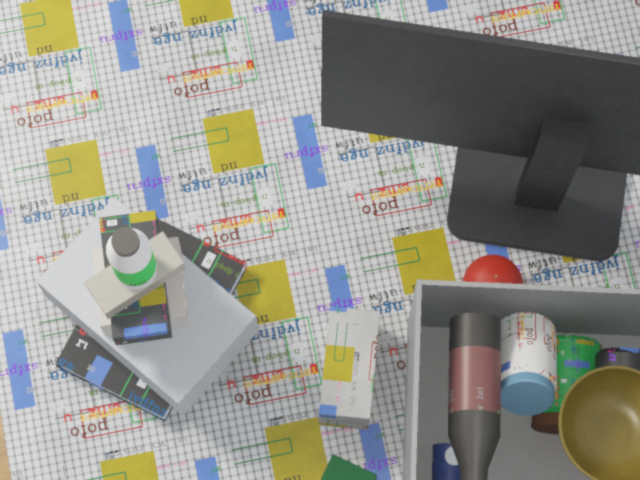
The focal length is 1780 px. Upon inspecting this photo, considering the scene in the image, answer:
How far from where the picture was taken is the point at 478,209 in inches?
89.55

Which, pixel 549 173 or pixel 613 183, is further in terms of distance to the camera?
pixel 613 183

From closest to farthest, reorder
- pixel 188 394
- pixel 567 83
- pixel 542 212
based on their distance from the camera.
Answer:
pixel 567 83 < pixel 188 394 < pixel 542 212

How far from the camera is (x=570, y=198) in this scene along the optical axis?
227.9 cm

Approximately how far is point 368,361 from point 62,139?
0.505m

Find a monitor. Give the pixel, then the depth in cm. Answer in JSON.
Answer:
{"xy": [499, 115], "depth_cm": 204.5}

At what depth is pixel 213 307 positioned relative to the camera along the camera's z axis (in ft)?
6.990

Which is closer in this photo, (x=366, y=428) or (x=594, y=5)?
(x=366, y=428)

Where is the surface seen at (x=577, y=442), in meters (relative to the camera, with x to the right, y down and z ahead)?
(0.297, 0.234, 2.061)

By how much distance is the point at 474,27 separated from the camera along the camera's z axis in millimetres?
2351

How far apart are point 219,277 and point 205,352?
143mm

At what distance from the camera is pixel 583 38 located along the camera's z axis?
92.41 inches

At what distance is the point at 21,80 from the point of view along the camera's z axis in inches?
91.74

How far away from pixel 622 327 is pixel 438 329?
0.748ft

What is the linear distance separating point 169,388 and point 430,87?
47.1 centimetres

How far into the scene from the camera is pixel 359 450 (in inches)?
86.72

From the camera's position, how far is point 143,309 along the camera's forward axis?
2034 mm

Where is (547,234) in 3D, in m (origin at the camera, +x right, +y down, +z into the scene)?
(0.289, -0.007, 2.266)
